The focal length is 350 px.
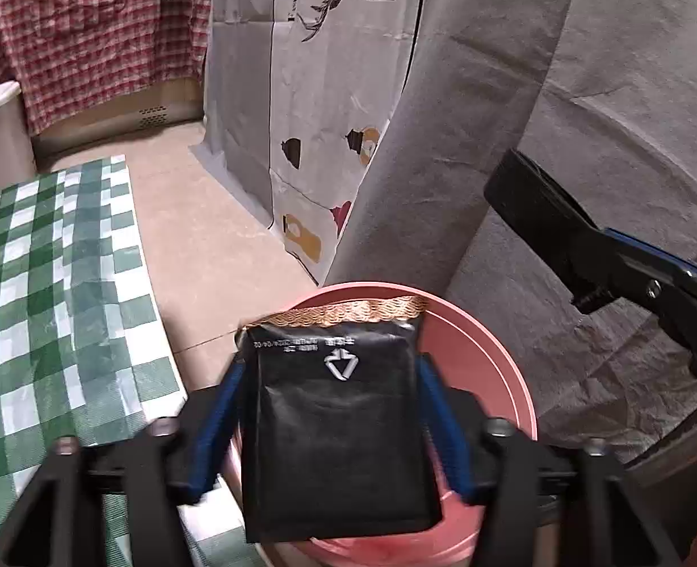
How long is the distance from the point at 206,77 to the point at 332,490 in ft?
3.79

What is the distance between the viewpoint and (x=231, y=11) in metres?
0.61

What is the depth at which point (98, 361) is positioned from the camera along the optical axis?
0.594 ft

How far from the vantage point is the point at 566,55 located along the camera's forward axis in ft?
0.67

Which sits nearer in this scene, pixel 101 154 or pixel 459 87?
pixel 459 87

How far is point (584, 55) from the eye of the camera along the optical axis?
190 mm

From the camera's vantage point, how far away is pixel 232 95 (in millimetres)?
734

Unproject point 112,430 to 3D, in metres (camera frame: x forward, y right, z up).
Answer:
(0.155, -0.135, -0.087)

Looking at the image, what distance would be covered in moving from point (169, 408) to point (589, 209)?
338mm

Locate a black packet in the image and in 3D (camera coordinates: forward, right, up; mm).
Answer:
(334, 429), at (105, -4, -47)

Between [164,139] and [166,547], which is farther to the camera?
[164,139]

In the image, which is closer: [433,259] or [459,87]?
[459,87]

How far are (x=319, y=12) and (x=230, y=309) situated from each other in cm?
52.5

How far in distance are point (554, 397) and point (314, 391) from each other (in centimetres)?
29.4

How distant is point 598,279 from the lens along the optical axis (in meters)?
0.10

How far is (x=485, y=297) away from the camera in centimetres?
35.9

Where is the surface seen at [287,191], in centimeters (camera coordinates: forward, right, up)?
(64.7, -11.7, 17.6)

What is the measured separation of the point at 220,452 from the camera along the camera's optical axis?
78 mm
